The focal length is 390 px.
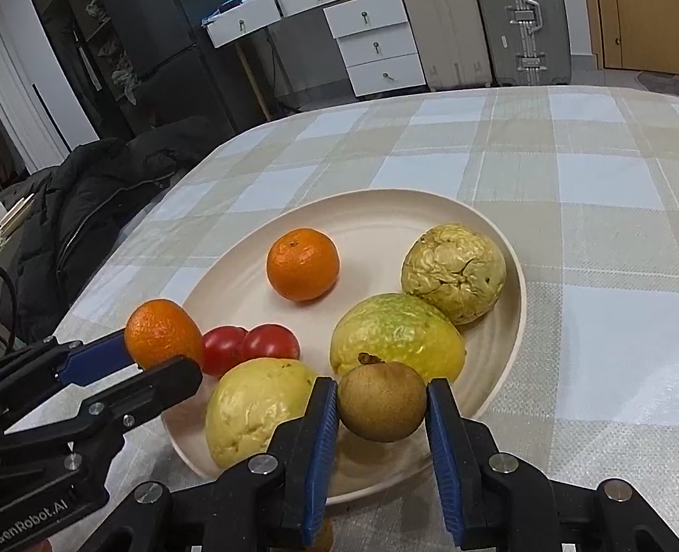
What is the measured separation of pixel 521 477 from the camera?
66 mm

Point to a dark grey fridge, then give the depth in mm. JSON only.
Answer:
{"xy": [156, 22], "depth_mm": 1639}

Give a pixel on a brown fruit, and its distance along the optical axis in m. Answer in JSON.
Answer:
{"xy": [381, 402], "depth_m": 0.111}

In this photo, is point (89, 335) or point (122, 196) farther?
point (122, 196)

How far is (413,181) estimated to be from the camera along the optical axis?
303 mm

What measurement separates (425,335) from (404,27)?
173.0cm

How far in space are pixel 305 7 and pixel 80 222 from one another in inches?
56.57

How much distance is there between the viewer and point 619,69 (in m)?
1.479

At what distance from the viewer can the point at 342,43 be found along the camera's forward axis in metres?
1.584

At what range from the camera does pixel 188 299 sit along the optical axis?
0.791ft

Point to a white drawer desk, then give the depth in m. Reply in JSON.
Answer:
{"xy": [362, 34], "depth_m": 1.518}

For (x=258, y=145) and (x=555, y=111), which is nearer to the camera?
(x=555, y=111)

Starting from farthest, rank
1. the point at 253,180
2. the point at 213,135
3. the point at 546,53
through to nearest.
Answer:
the point at 546,53 > the point at 213,135 > the point at 253,180

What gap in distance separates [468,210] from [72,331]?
408mm

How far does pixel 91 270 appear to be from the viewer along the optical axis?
66.5cm

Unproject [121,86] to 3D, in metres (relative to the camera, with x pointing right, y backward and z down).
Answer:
(-1.571, -2.170, -1.348)

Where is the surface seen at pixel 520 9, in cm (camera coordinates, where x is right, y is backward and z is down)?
(68.6, -115.3, -109.7)

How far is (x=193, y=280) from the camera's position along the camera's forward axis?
0.312 metres

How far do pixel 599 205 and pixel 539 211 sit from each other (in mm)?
45

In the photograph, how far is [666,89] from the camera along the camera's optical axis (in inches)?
47.61
